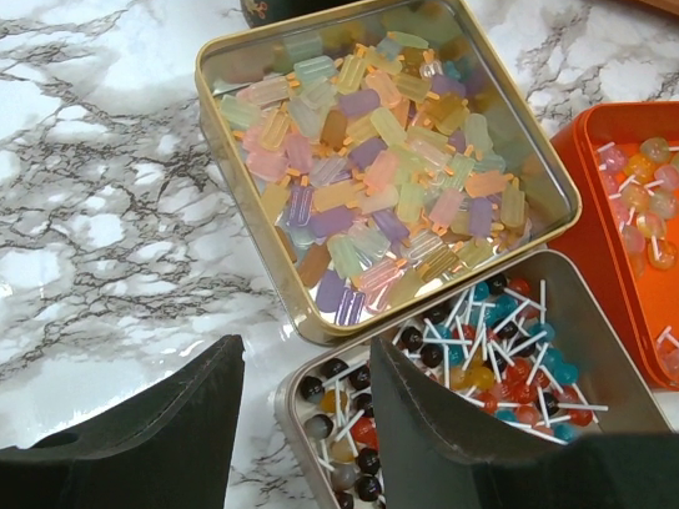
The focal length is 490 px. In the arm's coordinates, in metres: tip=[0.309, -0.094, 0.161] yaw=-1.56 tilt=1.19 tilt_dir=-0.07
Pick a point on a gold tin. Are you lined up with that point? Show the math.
Gold tin: at (428, 11)
Going straight down, the gripper lands at: (268, 392)
Gap right in the picture ≈ 0.100 m
Gap up in the picture ≈ 0.254 m
Picture right, in the arm's axes = (cos(yaw), sin(yaw)) = (cos(-1.56), sin(-1.56)) = (0.011, -1.000)
Picture up, in the arm's axes = (-sin(yaw), cos(yaw)) = (1.000, 0.011)
Move = gap right * picture right + gap up * picture up = 0.100 * (0.011, -1.000) + 0.254 * (1.000, 0.011) = (0.255, -0.097) m
Goal = tip + move = (0.309, -0.094) + (0.255, -0.097) = (0.564, -0.191) m
Distance to move = sqrt(0.255^2 + (-0.097)^2) = 0.273 m
Lined up (within 0.02 m)? 0.273 >= 0.02, so no
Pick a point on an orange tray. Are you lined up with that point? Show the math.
Orange tray: at (667, 300)
Going straight down, the gripper lands at: (268, 392)
Gap right in the picture ≈ 0.285 m
Gap up in the picture ≈ 0.068 m
Picture right, in the arm's axes = (cos(yaw), sin(yaw)) = (cos(-1.56), sin(-1.56)) = (0.011, -1.000)
Picture up, in the arm's axes = (-sin(yaw), cos(yaw)) = (1.000, 0.011)
Move = gap right * picture right + gap up * picture up = 0.285 * (0.011, -1.000) + 0.068 * (1.000, 0.011) = (0.071, -0.284) m
Goal = tip + move = (0.309, -0.094) + (0.071, -0.284) = (0.380, -0.378) m
Distance to move = sqrt(0.071^2 + (-0.284)^2) = 0.293 m
Lined up (within 0.02 m)? 0.293 >= 0.02, so no
